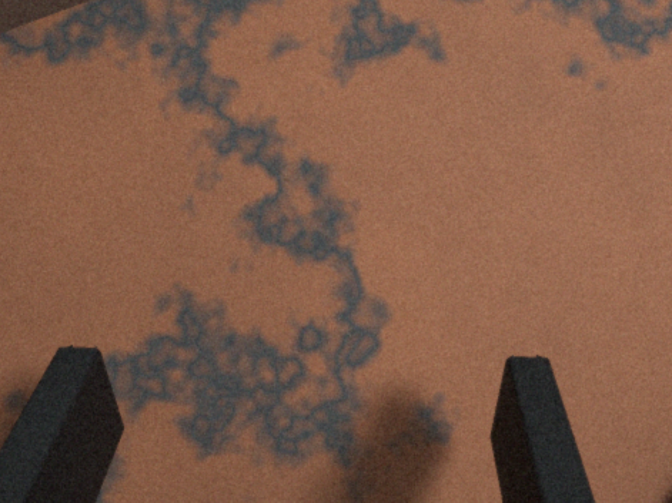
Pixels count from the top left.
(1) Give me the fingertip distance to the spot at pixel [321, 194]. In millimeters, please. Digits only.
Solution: 45
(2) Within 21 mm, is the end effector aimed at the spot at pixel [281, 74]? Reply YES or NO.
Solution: NO
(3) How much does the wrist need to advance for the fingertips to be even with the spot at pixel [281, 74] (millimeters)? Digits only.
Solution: 58
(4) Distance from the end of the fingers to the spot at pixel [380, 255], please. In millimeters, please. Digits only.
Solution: 38
